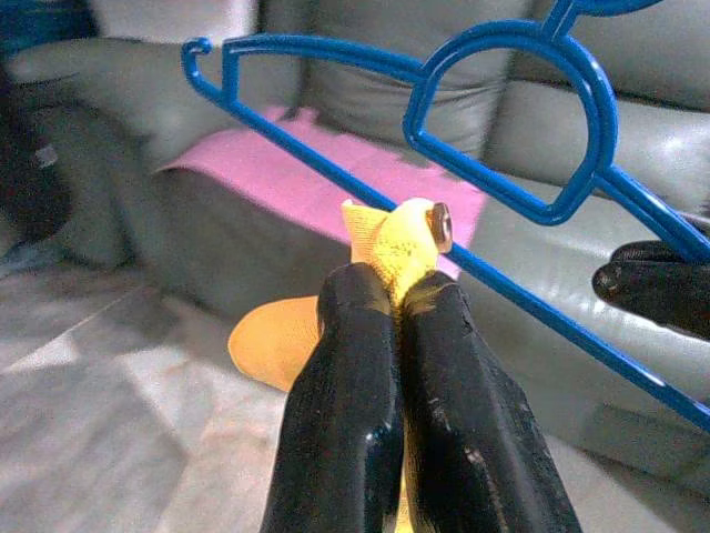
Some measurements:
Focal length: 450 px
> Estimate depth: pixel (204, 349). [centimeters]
102.0
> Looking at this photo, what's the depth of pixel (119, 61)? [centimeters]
88.1
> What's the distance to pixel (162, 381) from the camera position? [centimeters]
94.6
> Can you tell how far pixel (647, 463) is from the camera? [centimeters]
87.4
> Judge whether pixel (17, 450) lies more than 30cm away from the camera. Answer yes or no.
Yes
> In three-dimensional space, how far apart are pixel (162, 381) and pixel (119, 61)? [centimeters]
65.7
